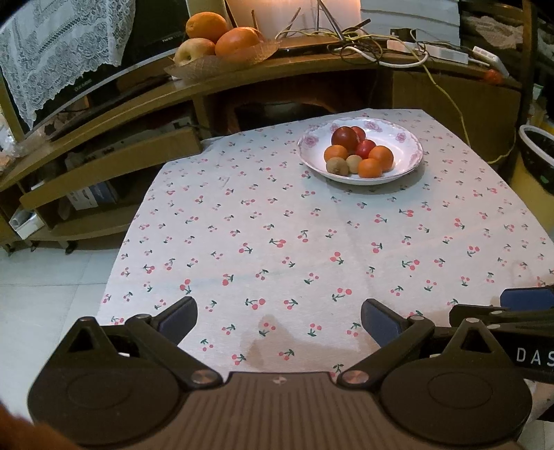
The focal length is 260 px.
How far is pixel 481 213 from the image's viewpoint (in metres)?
0.25

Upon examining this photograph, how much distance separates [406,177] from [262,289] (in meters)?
0.25

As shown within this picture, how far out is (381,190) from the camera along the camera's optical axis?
31.2 cm

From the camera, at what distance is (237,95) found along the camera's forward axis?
0.52 m

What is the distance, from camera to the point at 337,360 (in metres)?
0.19

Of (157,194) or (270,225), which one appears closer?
(270,225)

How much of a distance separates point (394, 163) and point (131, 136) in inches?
20.78

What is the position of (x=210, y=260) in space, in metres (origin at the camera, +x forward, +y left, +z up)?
(0.279, 0.076, -0.023)

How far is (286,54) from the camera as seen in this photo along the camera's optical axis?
0.47 metres

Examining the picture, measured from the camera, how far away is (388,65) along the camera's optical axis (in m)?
0.38

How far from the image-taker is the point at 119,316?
0.24 meters

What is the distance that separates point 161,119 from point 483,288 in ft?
2.04

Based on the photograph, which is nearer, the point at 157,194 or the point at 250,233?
the point at 250,233

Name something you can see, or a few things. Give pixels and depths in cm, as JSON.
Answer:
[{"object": "white floral plate", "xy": [411, 162], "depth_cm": 30.6}, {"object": "cherry-print cloth", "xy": [277, 235], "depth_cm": 29.0}]

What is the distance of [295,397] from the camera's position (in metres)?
0.05

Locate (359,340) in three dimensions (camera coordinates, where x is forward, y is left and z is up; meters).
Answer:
(0.195, -0.067, -0.083)

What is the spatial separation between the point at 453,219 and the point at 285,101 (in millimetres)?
418

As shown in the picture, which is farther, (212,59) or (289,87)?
(289,87)
